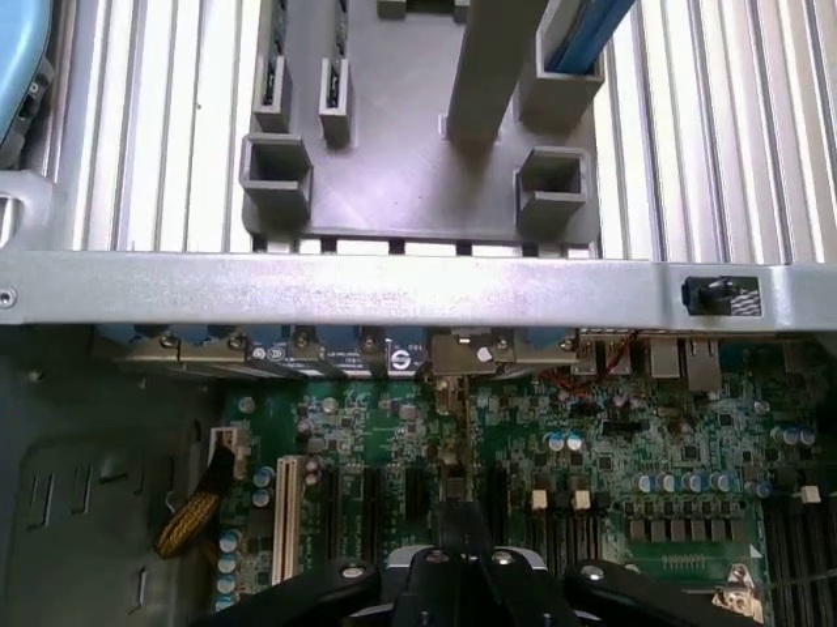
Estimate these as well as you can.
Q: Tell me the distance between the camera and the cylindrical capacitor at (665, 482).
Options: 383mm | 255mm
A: 255mm
